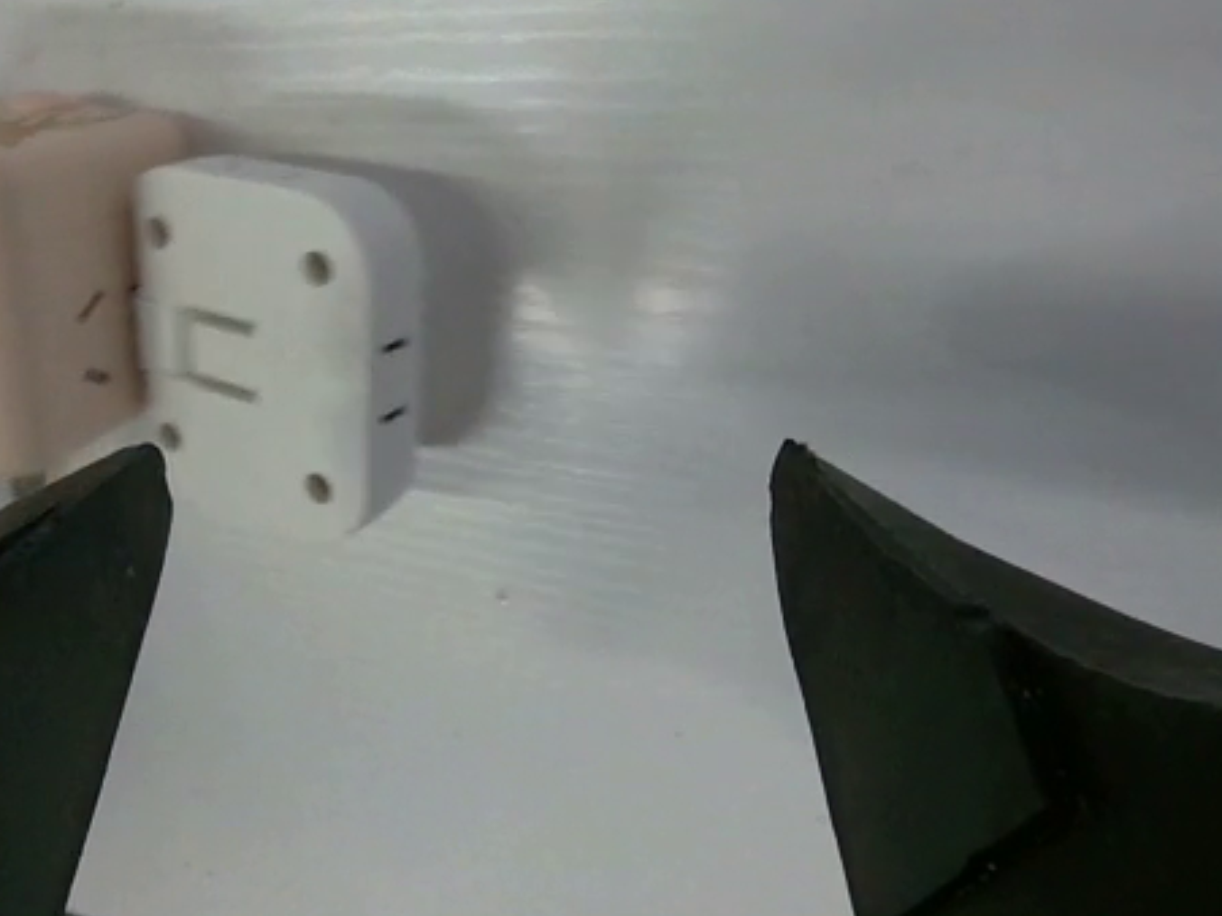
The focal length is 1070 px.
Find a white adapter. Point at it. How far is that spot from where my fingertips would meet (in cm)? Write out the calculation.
Where the fingertips would meet: at (462, 476), depth ≈ 14.9 cm
White adapter: at (277, 307), depth ≈ 17.9 cm
Ahead = object depth - fingertip depth = 17.9 - 14.9 = 3.0 cm
Right of the fingertips ≈ -3.2 cm
Down from the fingertips ≈ -2.5 cm
Straight-line distance = √(ahead² + right² + down²) = √(3.0² + (-3.2)² + (-2.5)²) = 5.0 cm
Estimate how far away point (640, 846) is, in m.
0.23
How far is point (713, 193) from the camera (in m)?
0.18
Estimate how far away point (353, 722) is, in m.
0.25
